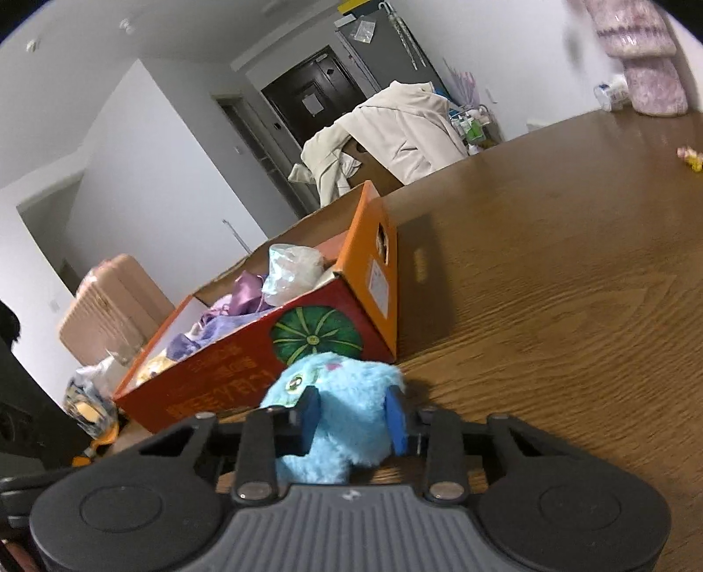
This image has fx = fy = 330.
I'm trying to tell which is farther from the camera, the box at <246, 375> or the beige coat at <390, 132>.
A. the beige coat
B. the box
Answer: A. the beige coat
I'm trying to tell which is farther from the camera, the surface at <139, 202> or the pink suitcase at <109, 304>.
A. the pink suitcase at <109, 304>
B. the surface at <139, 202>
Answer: B. the surface at <139, 202>
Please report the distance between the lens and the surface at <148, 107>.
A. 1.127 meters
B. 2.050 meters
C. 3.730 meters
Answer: B. 2.050 meters
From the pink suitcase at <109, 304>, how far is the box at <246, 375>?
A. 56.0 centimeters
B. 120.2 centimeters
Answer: A. 56.0 centimeters
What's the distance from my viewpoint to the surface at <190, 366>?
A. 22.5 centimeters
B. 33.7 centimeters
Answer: A. 22.5 centimeters
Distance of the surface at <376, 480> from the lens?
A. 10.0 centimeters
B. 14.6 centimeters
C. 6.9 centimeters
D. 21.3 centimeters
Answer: B. 14.6 centimeters
